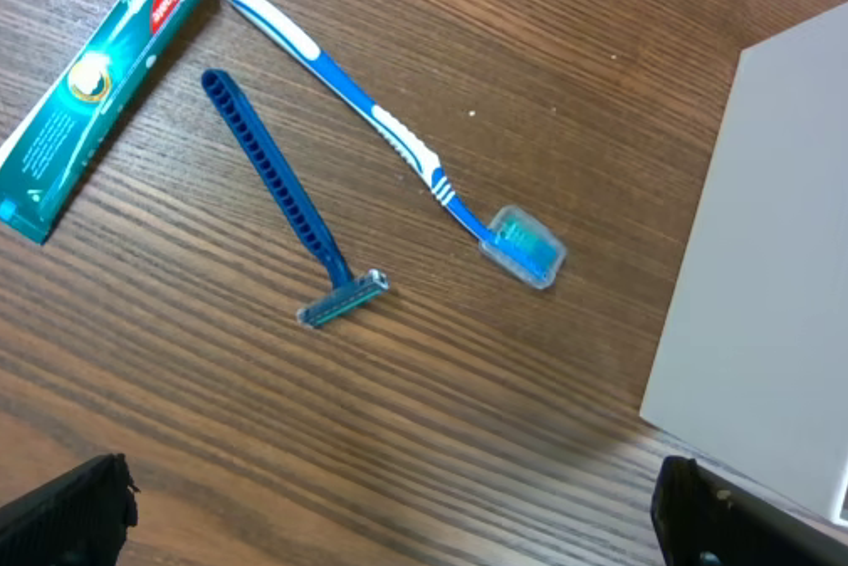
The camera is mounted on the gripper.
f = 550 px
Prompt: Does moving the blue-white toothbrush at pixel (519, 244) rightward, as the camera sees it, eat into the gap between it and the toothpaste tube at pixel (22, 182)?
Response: no

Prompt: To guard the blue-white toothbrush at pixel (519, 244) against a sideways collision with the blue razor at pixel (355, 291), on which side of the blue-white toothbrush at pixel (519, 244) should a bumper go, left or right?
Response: left

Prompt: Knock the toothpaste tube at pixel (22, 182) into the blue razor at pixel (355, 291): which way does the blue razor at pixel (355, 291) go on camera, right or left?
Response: right

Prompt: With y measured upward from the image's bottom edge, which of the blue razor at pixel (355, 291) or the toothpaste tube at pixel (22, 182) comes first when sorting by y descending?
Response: the toothpaste tube

